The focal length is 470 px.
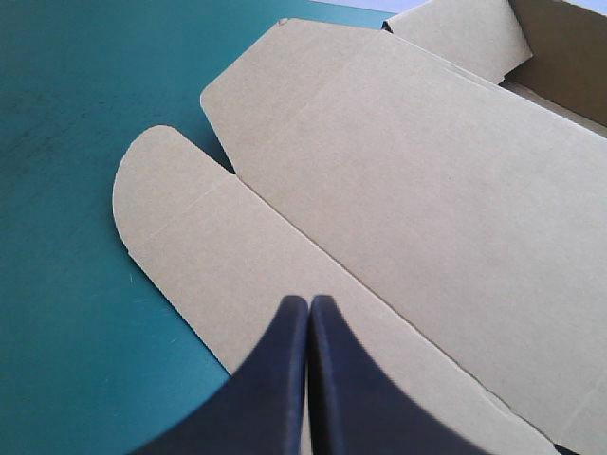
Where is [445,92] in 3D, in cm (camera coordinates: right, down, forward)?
(11.0, -8.7, 36.1)

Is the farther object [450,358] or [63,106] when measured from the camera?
[63,106]

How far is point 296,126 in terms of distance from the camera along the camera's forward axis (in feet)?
1.268

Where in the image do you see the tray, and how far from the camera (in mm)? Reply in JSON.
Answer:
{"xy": [560, 48], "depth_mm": 486}

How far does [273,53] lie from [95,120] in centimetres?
18.4

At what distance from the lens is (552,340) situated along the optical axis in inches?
10.67

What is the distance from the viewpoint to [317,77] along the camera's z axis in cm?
40.3

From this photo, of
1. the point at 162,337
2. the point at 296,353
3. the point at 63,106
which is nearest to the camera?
the point at 296,353

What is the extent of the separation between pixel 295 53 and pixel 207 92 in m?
0.088

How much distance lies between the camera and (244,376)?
0.081 m

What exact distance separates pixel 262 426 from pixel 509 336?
25.1cm

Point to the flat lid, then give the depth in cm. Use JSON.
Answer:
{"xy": [427, 181], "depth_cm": 33.4}

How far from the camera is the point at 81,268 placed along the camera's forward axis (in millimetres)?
335

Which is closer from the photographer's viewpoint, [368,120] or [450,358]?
[450,358]

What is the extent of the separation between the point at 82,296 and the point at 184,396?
10.3cm

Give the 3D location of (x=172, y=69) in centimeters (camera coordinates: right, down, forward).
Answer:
(-14.5, -15.2, 52.7)

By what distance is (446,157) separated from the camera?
1.108ft

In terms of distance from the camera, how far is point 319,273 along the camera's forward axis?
31.9 centimetres

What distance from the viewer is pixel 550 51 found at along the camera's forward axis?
49.5 centimetres
